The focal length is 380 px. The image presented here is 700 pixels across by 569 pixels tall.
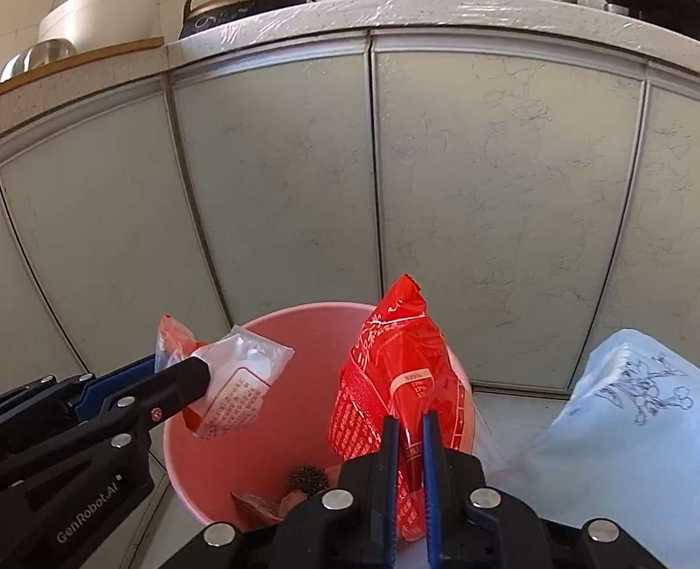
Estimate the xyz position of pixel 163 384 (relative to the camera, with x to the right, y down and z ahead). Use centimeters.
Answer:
(-7.7, 3.8, 13.8)

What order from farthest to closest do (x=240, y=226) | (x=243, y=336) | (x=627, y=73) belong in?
(x=240, y=226) → (x=627, y=73) → (x=243, y=336)

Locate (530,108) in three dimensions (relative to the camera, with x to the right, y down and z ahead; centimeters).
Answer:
(23.7, -25.2, 45.0)

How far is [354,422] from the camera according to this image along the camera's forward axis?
138 millimetres

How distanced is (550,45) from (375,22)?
23.7 cm

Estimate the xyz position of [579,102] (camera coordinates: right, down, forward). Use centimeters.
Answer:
(30.1, -26.3, 41.7)

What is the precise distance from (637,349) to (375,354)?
0.245m

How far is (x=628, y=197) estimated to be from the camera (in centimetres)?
45.8

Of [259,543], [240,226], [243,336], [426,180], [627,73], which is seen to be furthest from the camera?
[240,226]

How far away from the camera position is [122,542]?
48.6 centimetres

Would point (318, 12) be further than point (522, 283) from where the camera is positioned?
No

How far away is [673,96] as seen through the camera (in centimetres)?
34.7

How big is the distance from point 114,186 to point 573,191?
2.333 feet

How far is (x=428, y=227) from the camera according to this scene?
1.989 ft

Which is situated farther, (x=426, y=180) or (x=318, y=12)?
(x=426, y=180)

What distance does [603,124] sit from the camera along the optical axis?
0.419m

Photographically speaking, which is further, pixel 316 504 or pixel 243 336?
pixel 243 336

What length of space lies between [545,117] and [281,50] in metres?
0.399

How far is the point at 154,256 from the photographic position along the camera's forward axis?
2.091ft

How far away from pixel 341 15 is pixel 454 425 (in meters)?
0.538

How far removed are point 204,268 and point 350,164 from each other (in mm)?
396

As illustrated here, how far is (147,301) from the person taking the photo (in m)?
0.630

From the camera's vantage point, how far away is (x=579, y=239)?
20.66 inches
